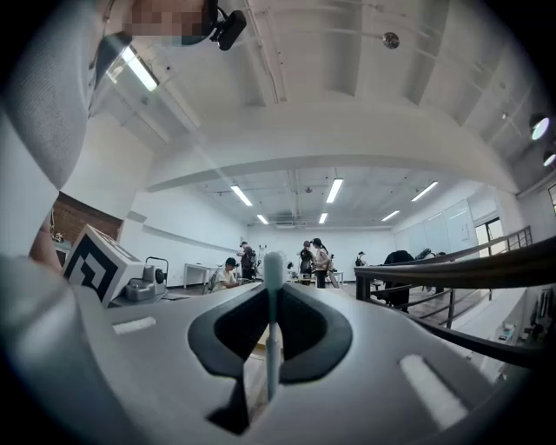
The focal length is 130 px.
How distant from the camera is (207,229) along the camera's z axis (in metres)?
3.96

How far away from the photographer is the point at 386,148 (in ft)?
3.52

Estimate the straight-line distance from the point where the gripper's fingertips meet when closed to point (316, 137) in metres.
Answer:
1.55

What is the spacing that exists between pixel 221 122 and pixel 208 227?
324.6 centimetres

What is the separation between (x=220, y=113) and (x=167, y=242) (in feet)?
9.91

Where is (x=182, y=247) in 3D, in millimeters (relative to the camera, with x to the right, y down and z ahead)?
(-2555, 738, 3028)

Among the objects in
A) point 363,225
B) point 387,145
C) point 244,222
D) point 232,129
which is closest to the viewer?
point 387,145

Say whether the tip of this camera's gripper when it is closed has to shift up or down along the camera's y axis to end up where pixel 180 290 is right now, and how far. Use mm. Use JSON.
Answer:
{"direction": "down", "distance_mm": 1725}

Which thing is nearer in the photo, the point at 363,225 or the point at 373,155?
the point at 373,155

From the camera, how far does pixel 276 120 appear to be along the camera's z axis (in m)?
1.44

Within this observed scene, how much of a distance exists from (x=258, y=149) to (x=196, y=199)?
3.13 m

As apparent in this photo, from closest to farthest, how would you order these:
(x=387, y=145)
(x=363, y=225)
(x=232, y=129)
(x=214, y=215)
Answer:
(x=387, y=145), (x=232, y=129), (x=214, y=215), (x=363, y=225)

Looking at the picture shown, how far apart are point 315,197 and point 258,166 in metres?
3.57

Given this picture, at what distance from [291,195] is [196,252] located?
3484 mm

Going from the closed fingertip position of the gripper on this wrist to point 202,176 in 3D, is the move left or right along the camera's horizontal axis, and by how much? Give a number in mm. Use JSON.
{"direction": "left", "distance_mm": 968}

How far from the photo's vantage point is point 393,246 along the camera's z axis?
13.701 ft

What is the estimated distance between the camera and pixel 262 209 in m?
5.30

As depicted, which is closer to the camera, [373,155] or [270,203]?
[373,155]

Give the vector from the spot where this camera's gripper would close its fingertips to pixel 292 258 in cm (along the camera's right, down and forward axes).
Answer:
(61.0, 149.0, 496.1)

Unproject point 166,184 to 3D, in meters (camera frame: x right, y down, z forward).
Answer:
(-1.756, -0.558, 1.674)

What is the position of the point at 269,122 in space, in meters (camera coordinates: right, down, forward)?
(-0.095, -1.239, 1.450)

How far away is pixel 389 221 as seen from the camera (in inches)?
168.61

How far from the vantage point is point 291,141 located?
1301 millimetres

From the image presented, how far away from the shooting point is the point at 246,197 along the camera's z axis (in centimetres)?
363.4

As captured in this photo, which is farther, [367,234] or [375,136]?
[367,234]

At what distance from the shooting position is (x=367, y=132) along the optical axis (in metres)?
1.17

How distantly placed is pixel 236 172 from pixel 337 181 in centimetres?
205.8
